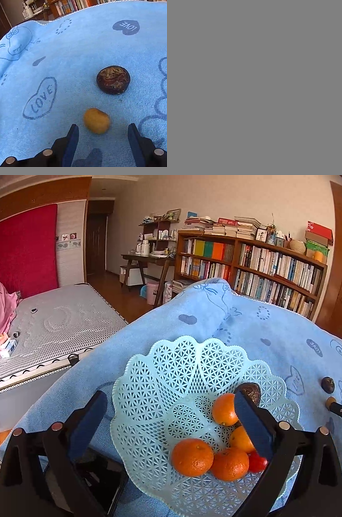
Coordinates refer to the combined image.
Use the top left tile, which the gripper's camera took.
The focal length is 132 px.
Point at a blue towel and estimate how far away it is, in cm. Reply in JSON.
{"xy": [147, 48], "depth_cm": 20.0}
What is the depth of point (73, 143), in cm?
9.8
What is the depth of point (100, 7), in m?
0.353
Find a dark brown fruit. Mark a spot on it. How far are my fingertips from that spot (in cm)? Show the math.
Where the fingertips would meet: pixel (104, 129), depth ≈ 12.9 cm
Dark brown fruit: pixel (113, 80), depth ≈ 15.4 cm
Forward = object depth − fingertip depth = 15.4 − 12.9 = 2.5 cm
Right of the fingertips ≈ 1.1 cm
Down from the fingertips ≈ -5.2 cm
Total distance = √(forward² + right² + down²) = √(2.5² + 1.1² + (-5.2)²) = 5.9 cm
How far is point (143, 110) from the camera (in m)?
0.140
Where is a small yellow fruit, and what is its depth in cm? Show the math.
Location: (97, 121)
Edges: (83, 115), (109, 128)
Apparent size = √((109 − 83)² + (128 − 115)²) = 29 px
True size ≈ 2.9 cm
Distance from the camera = focal length × true size / apparent size = 132 × 2.9 / 29 = 13.2 cm
